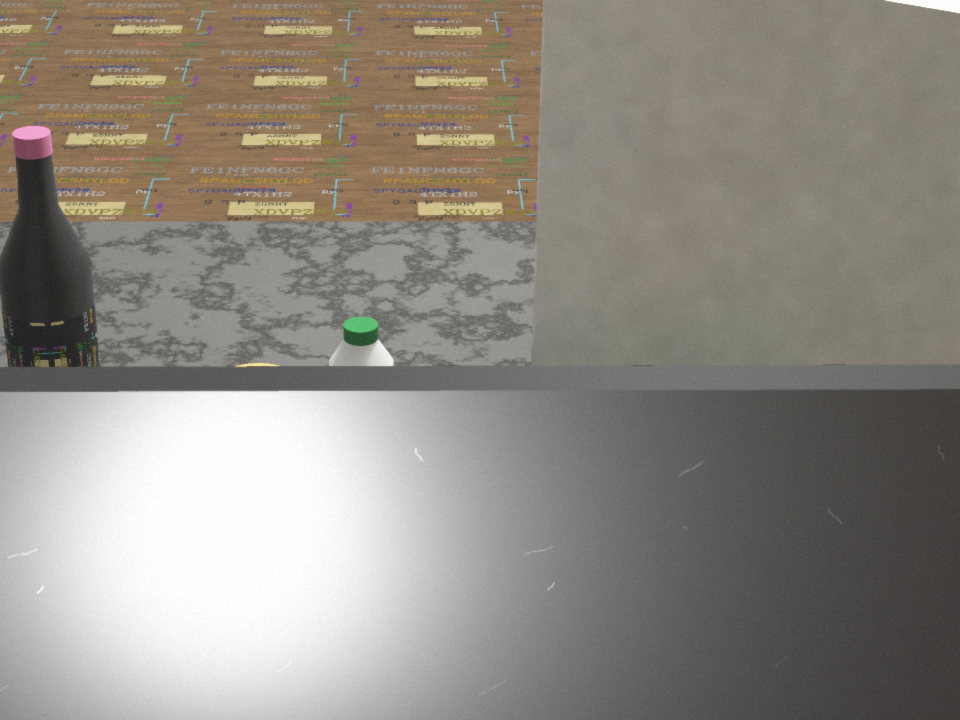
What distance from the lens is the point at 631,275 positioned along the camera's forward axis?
1.56 meters

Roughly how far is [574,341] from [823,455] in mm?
875

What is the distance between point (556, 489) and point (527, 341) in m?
1.14

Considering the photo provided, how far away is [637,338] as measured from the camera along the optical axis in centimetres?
157.8

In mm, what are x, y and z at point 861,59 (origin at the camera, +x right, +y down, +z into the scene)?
(275, -217, 1382)

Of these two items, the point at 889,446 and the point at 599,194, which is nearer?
the point at 889,446

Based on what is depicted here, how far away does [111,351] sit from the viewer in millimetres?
1845

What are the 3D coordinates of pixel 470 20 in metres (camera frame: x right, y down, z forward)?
(-0.025, -0.906, 5.114)

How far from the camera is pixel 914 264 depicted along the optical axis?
1.43 m

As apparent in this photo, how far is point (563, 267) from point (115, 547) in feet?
2.88

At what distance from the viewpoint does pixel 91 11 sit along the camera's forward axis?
16.827 ft

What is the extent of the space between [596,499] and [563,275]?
85.4cm

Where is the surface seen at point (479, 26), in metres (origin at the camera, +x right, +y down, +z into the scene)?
(-0.001, -0.883, 5.070)

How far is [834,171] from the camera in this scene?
1.43 m

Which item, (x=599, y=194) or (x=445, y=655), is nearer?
(x=445, y=655)

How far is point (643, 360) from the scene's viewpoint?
5.195ft

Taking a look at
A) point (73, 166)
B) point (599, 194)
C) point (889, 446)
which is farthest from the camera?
point (73, 166)

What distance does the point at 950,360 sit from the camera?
1.44 meters

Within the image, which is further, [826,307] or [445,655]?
[826,307]

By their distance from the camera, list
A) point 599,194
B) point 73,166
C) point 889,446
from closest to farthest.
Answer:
point 889,446 < point 599,194 < point 73,166

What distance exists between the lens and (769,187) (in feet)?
4.79

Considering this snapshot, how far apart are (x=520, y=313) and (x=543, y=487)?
47.07 inches

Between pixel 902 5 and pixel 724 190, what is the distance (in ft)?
0.68
